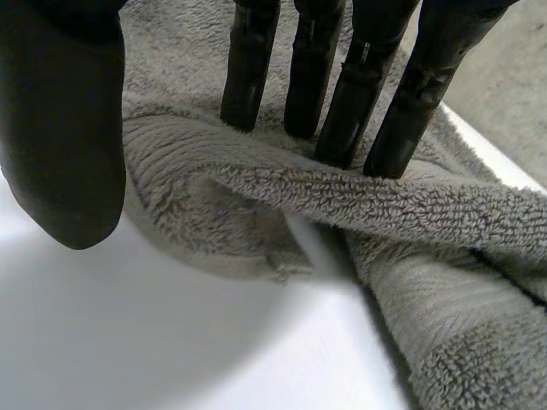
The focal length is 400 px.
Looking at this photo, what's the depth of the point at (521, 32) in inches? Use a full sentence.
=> The point at (521, 32) is at a depth of 22.8 in.
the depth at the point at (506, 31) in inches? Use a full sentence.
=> The estimated depth of the point at (506, 31) from the camera is 23.2 in.
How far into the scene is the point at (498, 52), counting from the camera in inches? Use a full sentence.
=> The depth of the point at (498, 52) is 23.6 in.
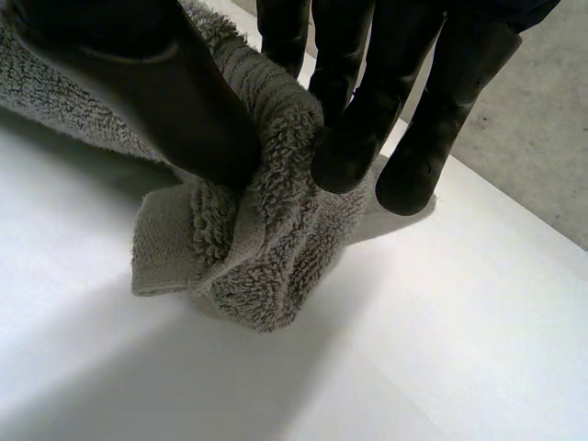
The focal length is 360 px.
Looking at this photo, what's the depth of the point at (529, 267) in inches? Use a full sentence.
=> The point at (529, 267) is at a depth of 14.6 in.
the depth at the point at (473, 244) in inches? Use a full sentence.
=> The estimated depth of the point at (473, 244) from the camera is 13.6 in.
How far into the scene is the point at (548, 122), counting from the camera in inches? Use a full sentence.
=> The depth of the point at (548, 122) is 21.7 in.
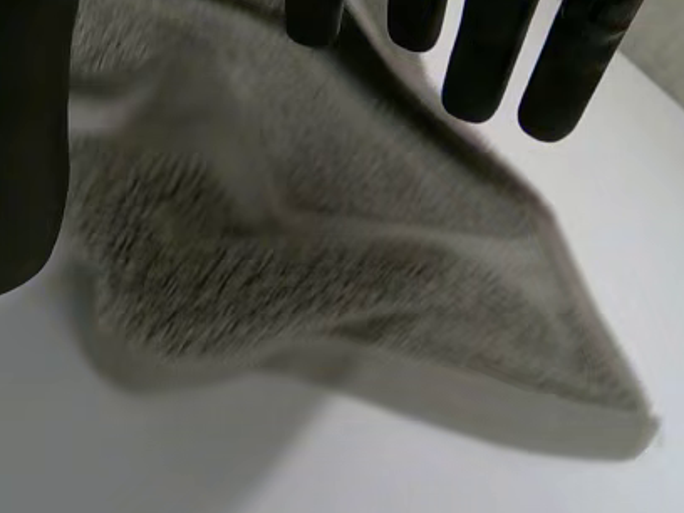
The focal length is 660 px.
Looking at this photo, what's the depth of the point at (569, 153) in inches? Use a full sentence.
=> The point at (569, 153) is at a depth of 15.7 in.
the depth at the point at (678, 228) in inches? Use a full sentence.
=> The estimated depth of the point at (678, 228) from the camera is 16.3 in.
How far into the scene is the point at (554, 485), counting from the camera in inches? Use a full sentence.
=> The depth of the point at (554, 485) is 8.6 in.
